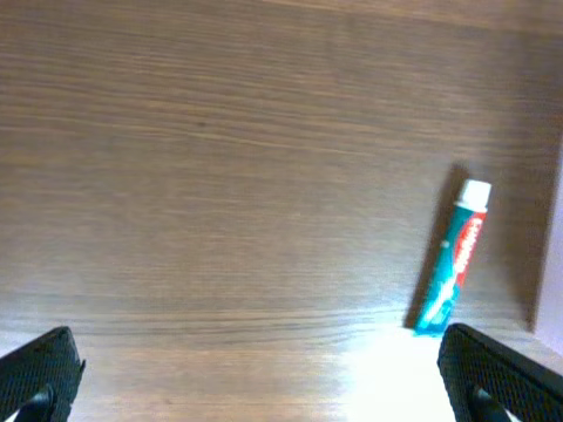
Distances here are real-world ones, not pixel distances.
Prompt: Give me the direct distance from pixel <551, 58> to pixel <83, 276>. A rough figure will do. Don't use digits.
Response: four hundred sixteen millimetres

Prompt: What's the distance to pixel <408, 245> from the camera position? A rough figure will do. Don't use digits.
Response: three hundred thirty-two millimetres

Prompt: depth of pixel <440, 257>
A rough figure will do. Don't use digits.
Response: three hundred thirty millimetres

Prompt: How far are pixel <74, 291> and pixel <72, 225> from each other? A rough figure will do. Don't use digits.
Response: fifty-four millimetres

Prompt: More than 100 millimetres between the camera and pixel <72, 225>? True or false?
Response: true

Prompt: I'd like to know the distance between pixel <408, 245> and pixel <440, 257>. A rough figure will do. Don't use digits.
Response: twenty-eight millimetres

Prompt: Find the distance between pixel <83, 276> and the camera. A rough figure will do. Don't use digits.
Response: two hundred ninety-three millimetres

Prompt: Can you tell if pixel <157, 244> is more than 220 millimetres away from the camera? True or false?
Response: true

